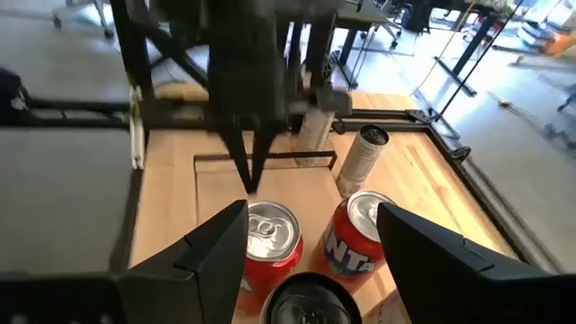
Input: If I'm looking through this camera, how far away is the spot at column 464, row 105?
Output: 9.6ft.
Input: distance between the spot at column 446, row 85 and the pale can seen at column 362, row 156?
Output: 10.1ft.
Input: The dark-topped can seen at column 306, row 301: more than 0.9ft from the lens or not? Write 1 for yes and 0 for no.
Output: 0
Input: The spot at column 446, row 85: how much farther than the pale can seen at column 362, row 156?
Output: 8.4ft.
Input: How far away from the viewer does the spot at column 80, row 81 sit?
Output: 6.5ft.
Input: Find the difference in distance from the camera, the spot at column 545, row 44 versus the spot at column 52, row 189.
Output: 10.3ft.
